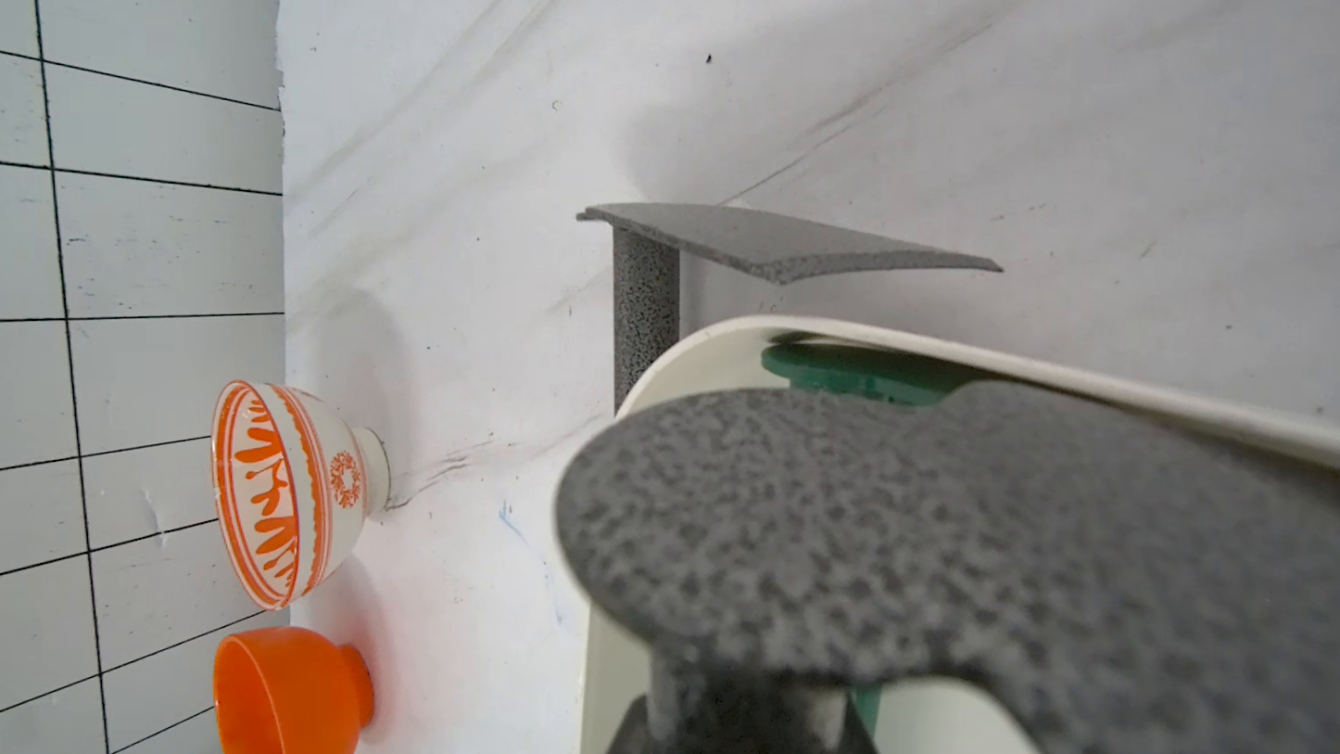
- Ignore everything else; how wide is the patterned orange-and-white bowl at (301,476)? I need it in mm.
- roughly 101 mm
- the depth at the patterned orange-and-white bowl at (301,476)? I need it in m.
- roughly 0.300 m
